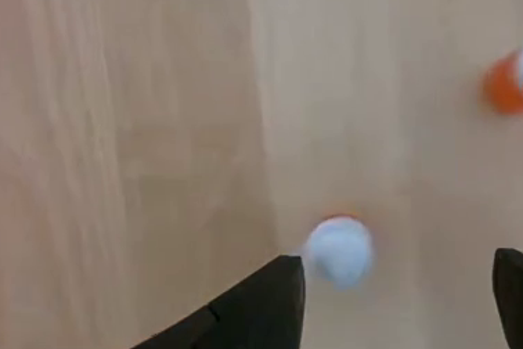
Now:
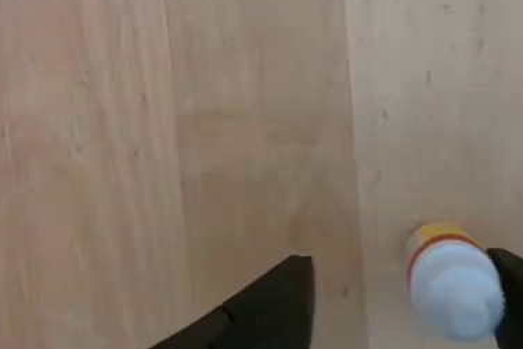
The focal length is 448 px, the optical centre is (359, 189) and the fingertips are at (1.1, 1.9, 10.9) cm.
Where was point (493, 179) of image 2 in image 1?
[374, 175]
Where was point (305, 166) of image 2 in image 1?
[225, 170]
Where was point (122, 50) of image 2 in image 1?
[67, 79]
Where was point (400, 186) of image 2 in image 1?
[303, 183]
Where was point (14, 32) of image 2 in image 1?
out of view
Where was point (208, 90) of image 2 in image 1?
[142, 111]
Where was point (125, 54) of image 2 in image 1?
[70, 82]
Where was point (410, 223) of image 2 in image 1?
[314, 213]
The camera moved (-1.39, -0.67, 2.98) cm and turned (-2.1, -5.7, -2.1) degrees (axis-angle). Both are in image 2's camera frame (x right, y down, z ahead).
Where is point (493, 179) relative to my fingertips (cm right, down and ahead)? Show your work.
In image 1: (374, 175)
Lens distortion: small
With the camera's turn undone = (374, 175) rotated by (2.1, 5.7, 2.1) degrees = (420, 160)
Disparity in x = 420 − 493 = -73 px
Pixels from centre = 420 − 359 = 61 px
Depth = (focal length × move right − pixels from centre × move ahead) ÷ disparity = (448 × (-1.39) − 61 × 2.98) ÷ (-73) = (-622.72 − 181.78) ÷ (-73) = -804.5 ÷ (-73) = 11.0 cm
Right of the camera = (x − centre x) × depth ÷ focal length = (493 − 359) × 11.0 ÷ 448 = 3.3 cm
Down from the camera = (y − centre y) × depth ÷ focal length = (179 − 189) × 11.0 ÷ 448 = -0.2 cm
Offset = (right, down, depth) − fingertips = (3.3, -0.2, 11.0) − (1.1, 1.9, 10.9) = (2.2, -2.1, 0.1) cm
Between the fingers? no
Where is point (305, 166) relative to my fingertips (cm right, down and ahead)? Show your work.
In image 1: (225, 170)
Lens distortion: small
With the camera's turn undone = (225, 170) rotated by (2.1, 5.7, 2.1) degrees = (273, 150)
Disparity in x = 273 − 305 = -32 px
Pixels from centre = 273 − 359 = -86 px
Depth = (focal length × move right − pixels from centre × move ahead) ÷ disparity = (448 × (-1.39) − (-86) × 2.98) ÷ (-32) = (-622.72 − (-256.28)) ÷ (-32) = -366.44 ÷ (-32) = 11.5 cm
Right of the camera = (x − centre x) × depth ÷ focal length = (305 − 359) × 11.5 ÷ 448 = -1.4 cm
Down from the camera = (y − centre y) × depth ÷ focal length = (166 − 189) × 11.5 ÷ 448 = -0.6 cm
Offset = (right, down, depth) − fingertips = (-1.4, -0.6, 11.5) − (1.1, 1.9, 10.9) = (-2.5, -2.5, 0.6) cm
Between the fingers? no
